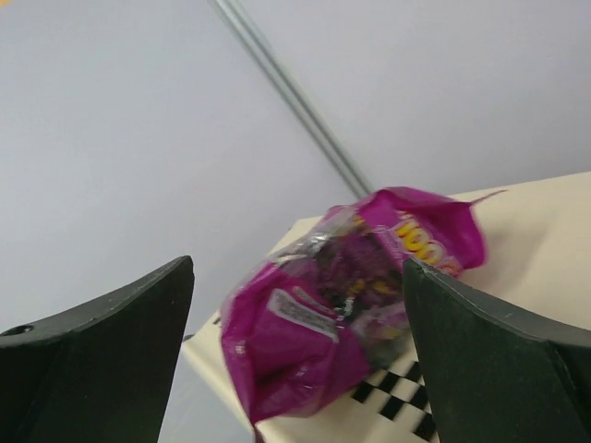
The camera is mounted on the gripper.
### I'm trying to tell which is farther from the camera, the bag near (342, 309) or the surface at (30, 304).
The surface at (30, 304).

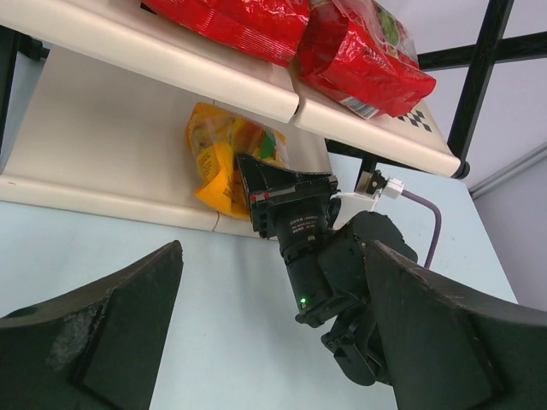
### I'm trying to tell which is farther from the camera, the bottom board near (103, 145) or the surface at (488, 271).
The surface at (488, 271).

